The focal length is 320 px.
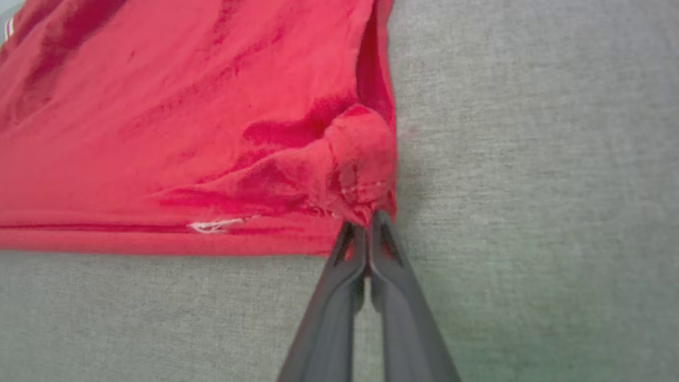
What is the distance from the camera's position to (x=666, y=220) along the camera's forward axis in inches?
3.61

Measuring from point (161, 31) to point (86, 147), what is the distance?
83mm

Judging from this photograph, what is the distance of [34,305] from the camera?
0.17m

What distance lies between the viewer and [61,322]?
15.6cm

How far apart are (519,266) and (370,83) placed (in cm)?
9.6

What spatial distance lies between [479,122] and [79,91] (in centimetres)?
23.8

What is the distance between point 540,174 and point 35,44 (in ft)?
1.06

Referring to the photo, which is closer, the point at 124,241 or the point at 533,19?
the point at 533,19

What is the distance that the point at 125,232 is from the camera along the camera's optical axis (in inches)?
6.21

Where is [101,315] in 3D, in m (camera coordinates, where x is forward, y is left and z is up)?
(0.149, 0.111, -0.058)

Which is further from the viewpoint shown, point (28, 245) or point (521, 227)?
point (28, 245)

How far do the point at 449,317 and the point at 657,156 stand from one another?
0.09 metres

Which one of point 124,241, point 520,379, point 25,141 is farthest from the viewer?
point 25,141

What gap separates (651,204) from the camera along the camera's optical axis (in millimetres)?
95

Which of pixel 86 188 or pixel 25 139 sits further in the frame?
pixel 25 139

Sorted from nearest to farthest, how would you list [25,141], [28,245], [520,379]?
[520,379], [28,245], [25,141]

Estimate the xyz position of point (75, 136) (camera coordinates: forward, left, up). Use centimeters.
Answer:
(19.0, 15.3, 3.2)

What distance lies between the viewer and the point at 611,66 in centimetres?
11.4

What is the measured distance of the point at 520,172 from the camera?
0.11 meters

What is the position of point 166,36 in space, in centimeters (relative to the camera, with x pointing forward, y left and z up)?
(19.8, 10.4, 9.3)

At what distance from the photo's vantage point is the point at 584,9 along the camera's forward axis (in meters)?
0.13

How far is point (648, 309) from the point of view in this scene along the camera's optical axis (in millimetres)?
86

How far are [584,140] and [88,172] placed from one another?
23.4 centimetres
